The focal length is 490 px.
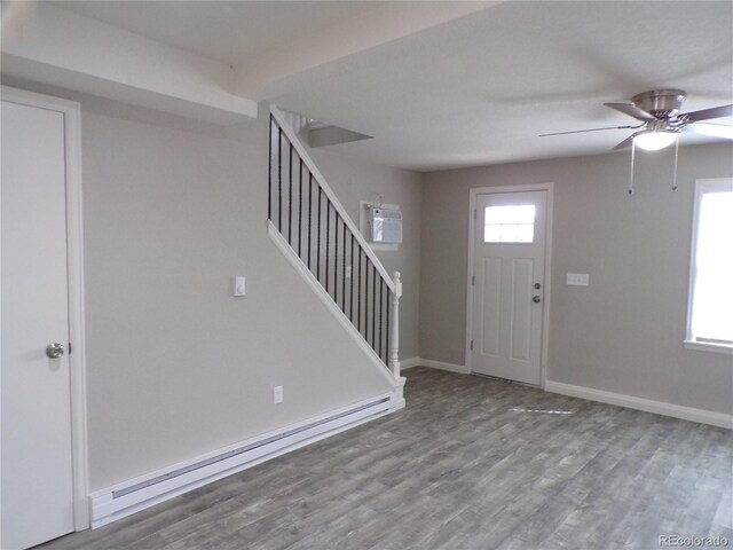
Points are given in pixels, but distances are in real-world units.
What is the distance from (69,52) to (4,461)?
181 cm

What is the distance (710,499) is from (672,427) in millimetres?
1196

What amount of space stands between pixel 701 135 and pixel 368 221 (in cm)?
294

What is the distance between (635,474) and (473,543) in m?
1.42

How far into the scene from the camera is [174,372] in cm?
278

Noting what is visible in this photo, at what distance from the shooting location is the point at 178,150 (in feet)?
9.00

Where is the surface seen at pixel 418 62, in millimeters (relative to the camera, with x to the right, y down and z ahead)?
(251, -1023, 2348)

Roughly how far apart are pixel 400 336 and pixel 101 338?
11.9 feet

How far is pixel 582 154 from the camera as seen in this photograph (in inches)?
179

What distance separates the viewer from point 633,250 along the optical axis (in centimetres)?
438

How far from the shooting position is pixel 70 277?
235 cm

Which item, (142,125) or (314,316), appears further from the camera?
(314,316)

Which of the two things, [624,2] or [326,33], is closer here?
[624,2]

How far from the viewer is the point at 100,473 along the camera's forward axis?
2496 mm

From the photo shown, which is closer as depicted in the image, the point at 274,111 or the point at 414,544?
the point at 414,544

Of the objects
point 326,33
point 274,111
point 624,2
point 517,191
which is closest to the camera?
point 624,2

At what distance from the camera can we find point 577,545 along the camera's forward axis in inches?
93.7

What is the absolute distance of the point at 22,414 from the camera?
2229 millimetres

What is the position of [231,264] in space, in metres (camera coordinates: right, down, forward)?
(-0.83, -0.07, 3.02)

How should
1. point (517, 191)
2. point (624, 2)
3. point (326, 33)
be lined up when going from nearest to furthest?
point (624, 2)
point (326, 33)
point (517, 191)

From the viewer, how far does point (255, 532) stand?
244cm

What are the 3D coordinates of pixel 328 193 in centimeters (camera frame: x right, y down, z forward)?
(-29, -61, 362)

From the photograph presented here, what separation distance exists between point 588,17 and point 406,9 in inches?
27.0
